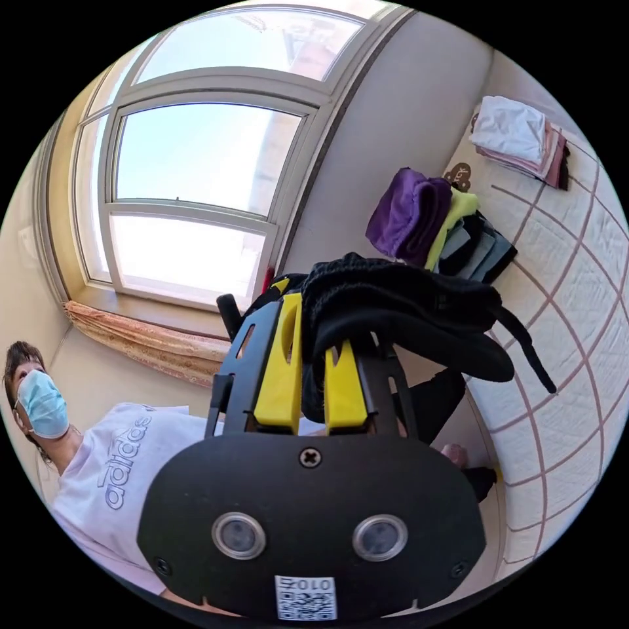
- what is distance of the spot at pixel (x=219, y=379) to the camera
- ~0.071 meters
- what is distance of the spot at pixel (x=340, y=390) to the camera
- ~0.069 meters
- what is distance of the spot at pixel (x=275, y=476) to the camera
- ~0.040 meters
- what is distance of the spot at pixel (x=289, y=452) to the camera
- ~0.046 meters
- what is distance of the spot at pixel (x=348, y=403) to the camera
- ~0.065 meters
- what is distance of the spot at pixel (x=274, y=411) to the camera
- ~0.061 meters
